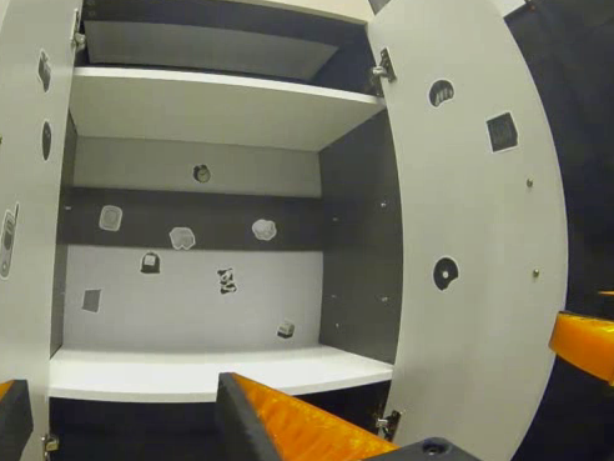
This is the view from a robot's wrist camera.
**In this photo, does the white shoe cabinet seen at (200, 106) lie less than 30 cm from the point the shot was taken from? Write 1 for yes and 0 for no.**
0

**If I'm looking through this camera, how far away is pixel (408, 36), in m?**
0.526 m

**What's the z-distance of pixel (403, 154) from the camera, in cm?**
57.0 cm

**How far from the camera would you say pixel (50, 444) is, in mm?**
341 mm

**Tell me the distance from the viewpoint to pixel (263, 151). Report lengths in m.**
0.745 m

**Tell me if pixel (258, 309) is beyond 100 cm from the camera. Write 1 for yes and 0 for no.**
0

